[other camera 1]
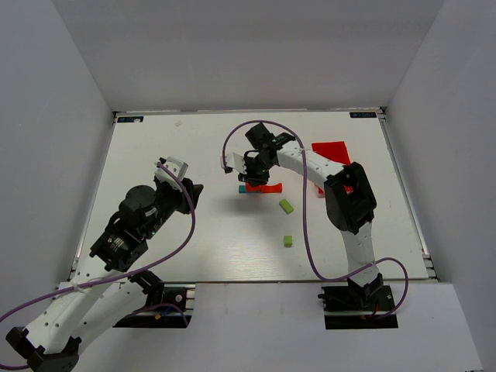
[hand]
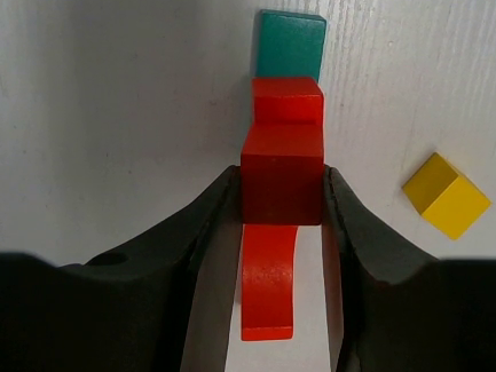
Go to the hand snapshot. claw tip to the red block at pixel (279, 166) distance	0.5 inches
